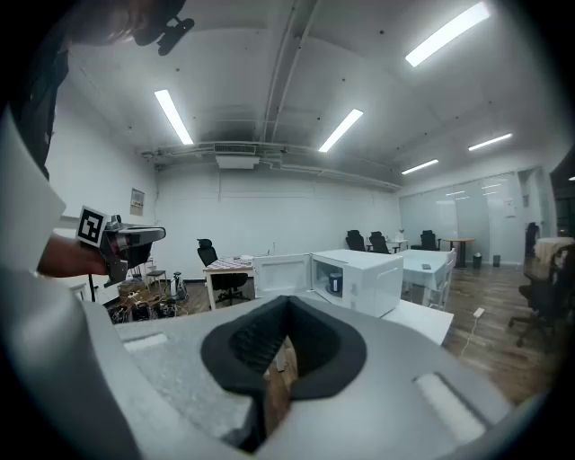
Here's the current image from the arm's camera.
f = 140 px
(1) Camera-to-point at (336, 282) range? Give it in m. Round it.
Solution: 0.7
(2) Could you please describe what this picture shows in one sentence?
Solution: It is a wide-angle view from a gripper in a bright, white-walled room, with an open white box-like appliance ahead and tables and office chairs in the background.
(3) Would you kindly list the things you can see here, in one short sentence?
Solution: I can see a gripper, a white box-like appliance with its door open, tables, black office chairs, ceiling lights, a black-and-white square marker and a wooden floor.
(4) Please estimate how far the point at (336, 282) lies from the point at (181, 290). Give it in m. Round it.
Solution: 2.8
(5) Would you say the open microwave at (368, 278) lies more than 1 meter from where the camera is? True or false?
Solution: false
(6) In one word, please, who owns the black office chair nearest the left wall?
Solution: Unknown
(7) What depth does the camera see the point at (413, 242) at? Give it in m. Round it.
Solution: 4.3
